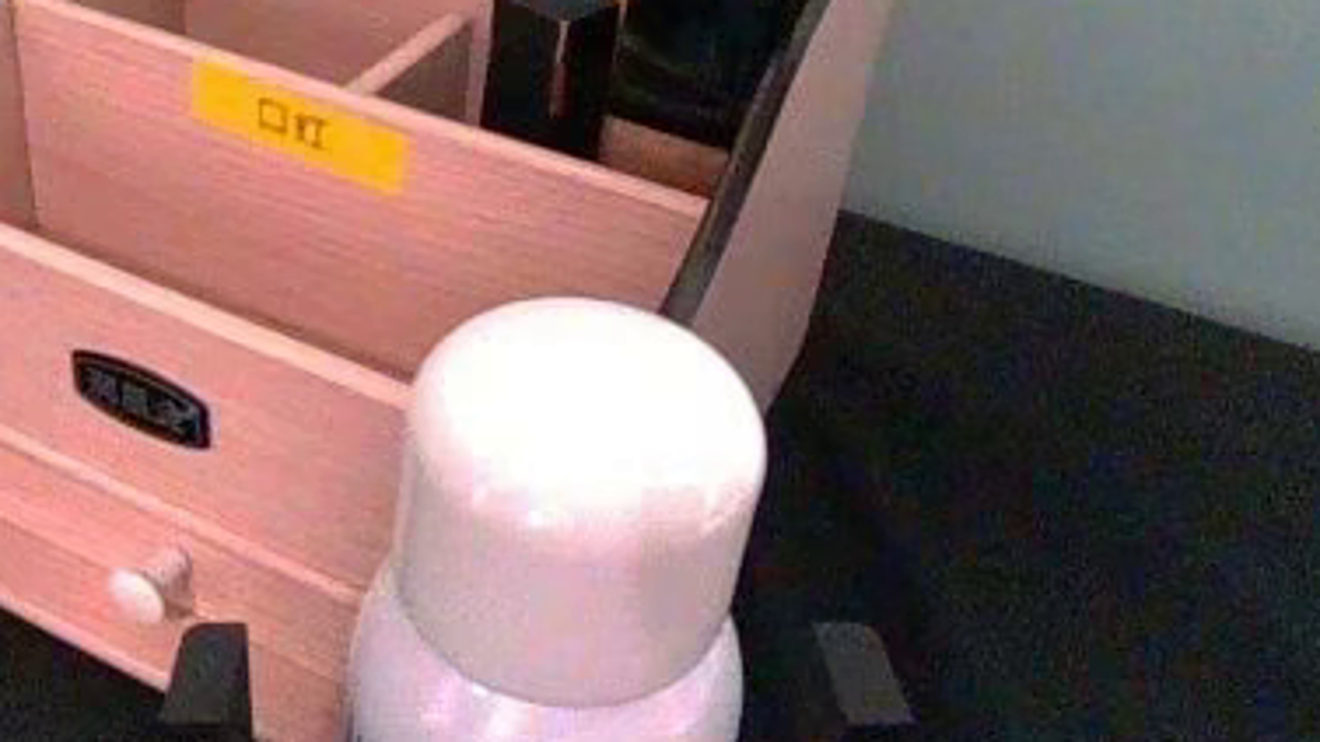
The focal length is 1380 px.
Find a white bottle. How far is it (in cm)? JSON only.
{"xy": [547, 684], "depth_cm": 13.3}
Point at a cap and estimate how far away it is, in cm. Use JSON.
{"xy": [586, 456], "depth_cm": 12.7}
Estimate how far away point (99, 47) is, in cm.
29.0
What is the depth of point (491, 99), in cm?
28.2
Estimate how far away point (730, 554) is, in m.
0.132
